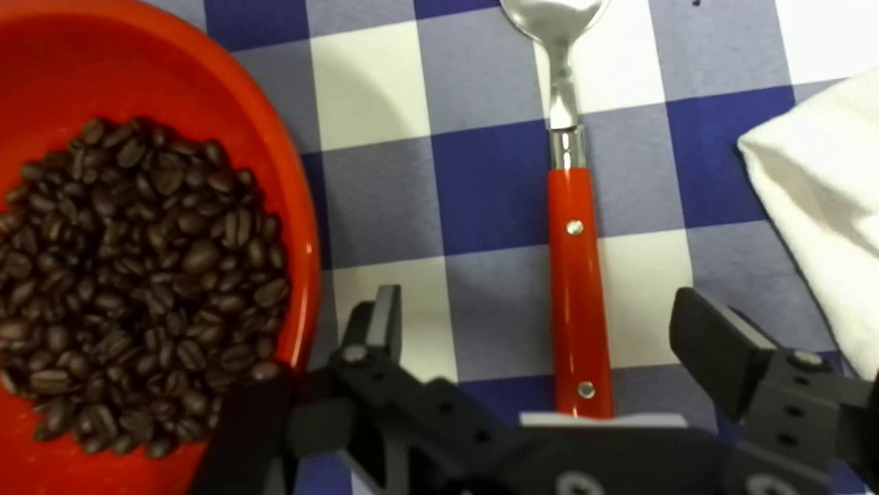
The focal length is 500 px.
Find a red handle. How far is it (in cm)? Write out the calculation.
Location: (578, 301)
Endpoints: (551, 296), (601, 292)
Size in pixels = √((601 − 551)² + (296 − 292)²) = 50 px
Real size ≈ 1.6 cm
Depth = focal length × real size / size in pixels = 500 × 1.6 / 50 = 16.0 cm
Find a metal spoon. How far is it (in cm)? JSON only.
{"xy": [553, 21], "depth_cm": 17.1}
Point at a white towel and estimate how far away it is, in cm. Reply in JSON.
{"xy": [810, 150], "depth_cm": 15.5}
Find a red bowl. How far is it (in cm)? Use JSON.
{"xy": [101, 57], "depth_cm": 15.3}
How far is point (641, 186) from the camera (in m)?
0.169
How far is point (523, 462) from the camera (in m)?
0.077
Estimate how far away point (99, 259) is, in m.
0.168
